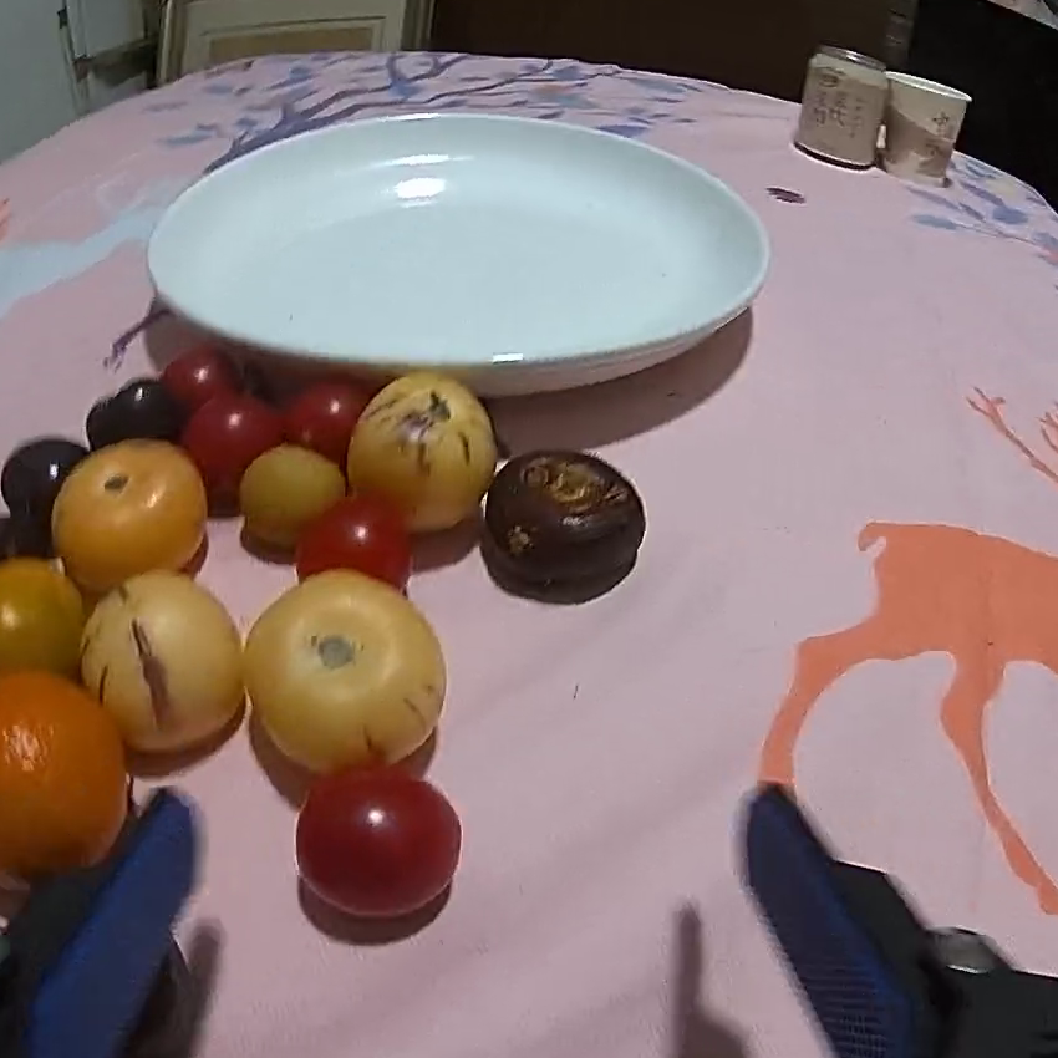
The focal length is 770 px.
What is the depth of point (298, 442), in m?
0.209
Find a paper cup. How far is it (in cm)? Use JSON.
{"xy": [920, 125], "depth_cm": 42.9}
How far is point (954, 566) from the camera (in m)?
0.205
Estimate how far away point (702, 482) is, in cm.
22.7
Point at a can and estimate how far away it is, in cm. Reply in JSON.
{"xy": [844, 102], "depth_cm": 43.4}
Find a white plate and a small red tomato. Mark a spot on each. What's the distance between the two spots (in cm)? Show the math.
White plate: at (505, 254), depth ~ 31.3 cm
Small red tomato: at (375, 832), depth ~ 13.0 cm
Offset in the image plane ~ 19.1 cm
Depth offset = 31.3 - 13.0 = 18.3 cm
Straight-line distance = sqrt(offset in the image plane**2 + depth offset**2) = sqrt(19.1**2 + 18.3**2) = 26.5 cm
